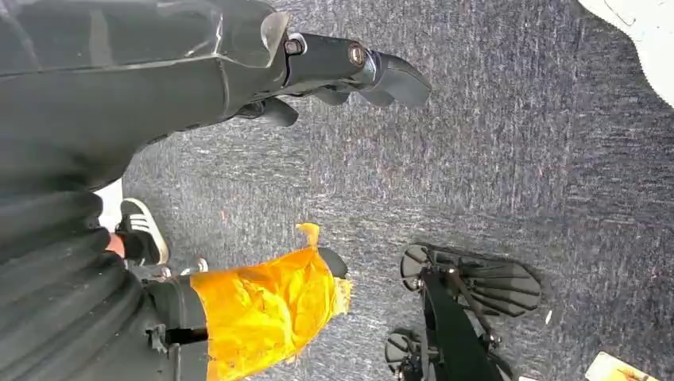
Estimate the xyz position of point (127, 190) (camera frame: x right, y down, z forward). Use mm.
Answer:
(-562, -15, 877)

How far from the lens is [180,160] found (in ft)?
2.454

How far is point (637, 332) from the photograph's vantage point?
0.391 metres

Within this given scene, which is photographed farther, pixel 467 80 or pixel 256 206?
pixel 256 206

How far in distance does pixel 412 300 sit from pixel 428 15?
0.406m

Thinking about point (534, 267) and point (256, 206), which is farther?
point (256, 206)

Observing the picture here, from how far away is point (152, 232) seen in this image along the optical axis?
0.831 meters

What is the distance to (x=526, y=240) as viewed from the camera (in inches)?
17.02

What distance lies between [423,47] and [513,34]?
10.9 cm

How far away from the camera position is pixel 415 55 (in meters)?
0.462

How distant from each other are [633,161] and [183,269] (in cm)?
85.3

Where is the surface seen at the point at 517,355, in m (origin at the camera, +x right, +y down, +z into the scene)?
(0.235, 0.218, 0.462)

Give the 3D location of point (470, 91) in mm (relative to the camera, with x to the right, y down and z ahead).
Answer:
(160, -134, 435)

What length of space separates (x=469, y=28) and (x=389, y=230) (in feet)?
0.963

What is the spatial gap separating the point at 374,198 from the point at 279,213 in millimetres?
197

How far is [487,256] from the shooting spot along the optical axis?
459mm

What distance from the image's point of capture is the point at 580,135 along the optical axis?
0.385 meters

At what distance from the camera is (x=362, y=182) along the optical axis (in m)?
0.534

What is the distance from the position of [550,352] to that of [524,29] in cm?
40.5

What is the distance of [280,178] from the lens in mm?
615

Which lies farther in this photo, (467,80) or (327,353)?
(327,353)
